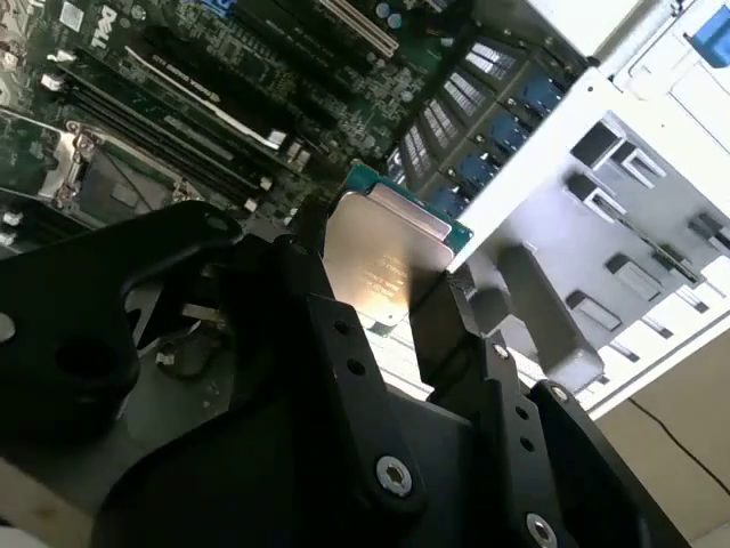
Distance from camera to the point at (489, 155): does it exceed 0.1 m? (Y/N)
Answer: Y
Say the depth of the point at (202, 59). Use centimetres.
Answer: around 29.2 cm
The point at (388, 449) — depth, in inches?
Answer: around 2.6 in
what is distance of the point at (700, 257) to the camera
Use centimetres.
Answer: around 39.3 cm
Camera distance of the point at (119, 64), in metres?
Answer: around 0.293 m
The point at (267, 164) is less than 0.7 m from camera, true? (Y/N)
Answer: Y
